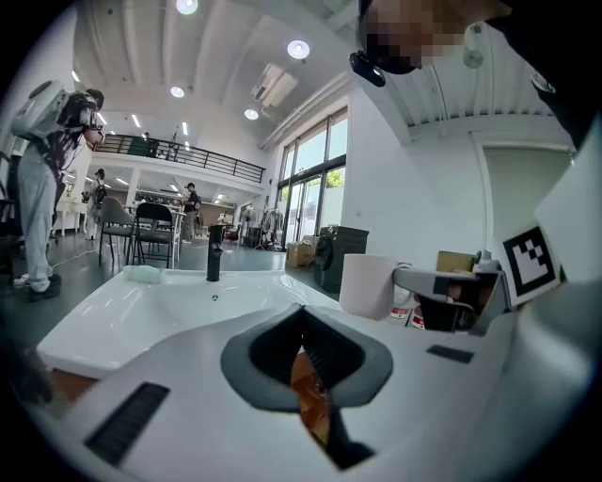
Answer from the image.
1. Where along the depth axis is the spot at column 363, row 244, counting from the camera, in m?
around 1.76m
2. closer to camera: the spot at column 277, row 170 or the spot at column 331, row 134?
the spot at column 331, row 134
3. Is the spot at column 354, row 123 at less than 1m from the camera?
nope
